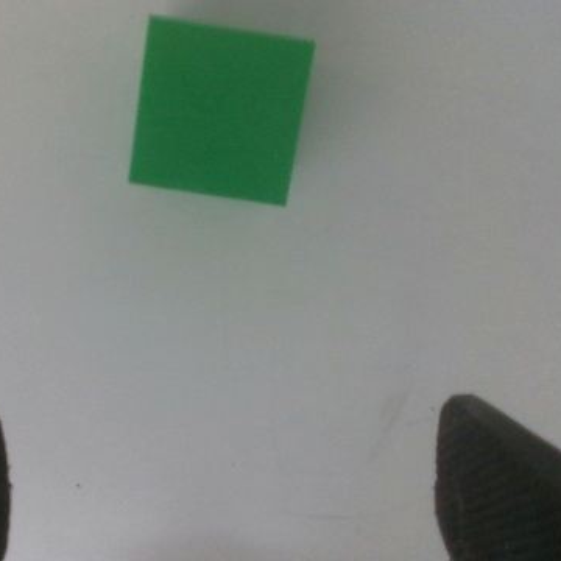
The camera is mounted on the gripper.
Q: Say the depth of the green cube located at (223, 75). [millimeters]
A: Approximately 204 millimeters.
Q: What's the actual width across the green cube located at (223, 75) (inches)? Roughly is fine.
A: I'd estimate 2 inches.
